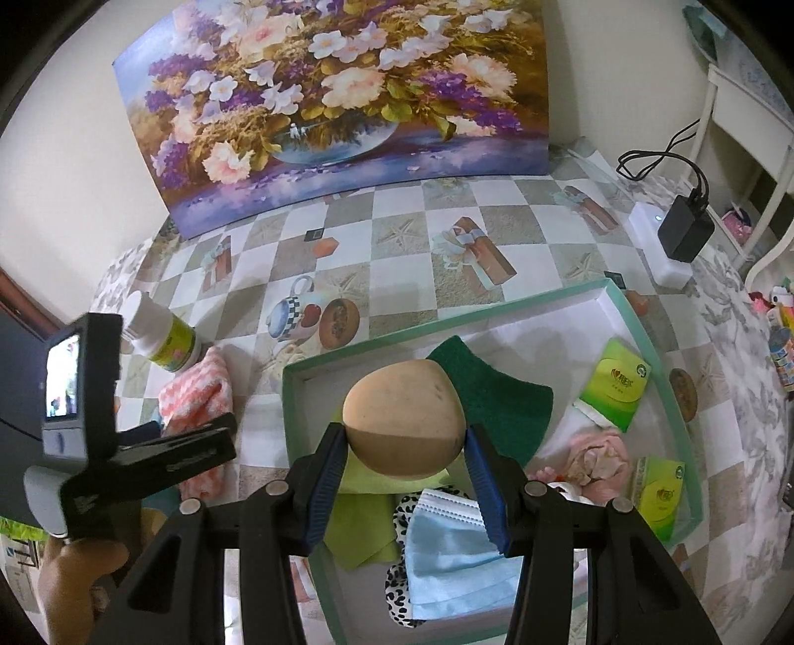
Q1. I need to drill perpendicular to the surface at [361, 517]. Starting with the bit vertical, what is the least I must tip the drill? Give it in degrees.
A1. 5

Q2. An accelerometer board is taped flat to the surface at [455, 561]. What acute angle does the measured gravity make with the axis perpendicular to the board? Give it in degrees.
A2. 33

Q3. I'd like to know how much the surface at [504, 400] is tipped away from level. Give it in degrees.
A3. 1

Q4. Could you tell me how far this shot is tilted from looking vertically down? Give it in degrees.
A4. 32

